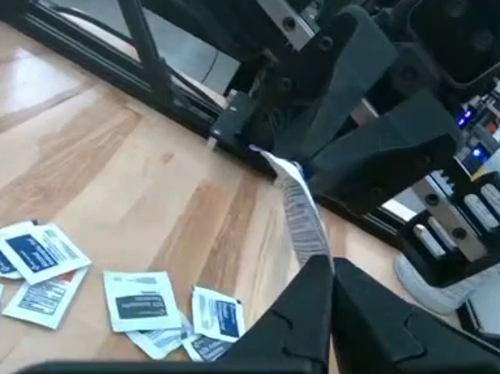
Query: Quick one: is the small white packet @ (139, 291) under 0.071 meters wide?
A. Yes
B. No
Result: A. Yes
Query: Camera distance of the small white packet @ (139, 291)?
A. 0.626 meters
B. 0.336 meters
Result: B. 0.336 meters
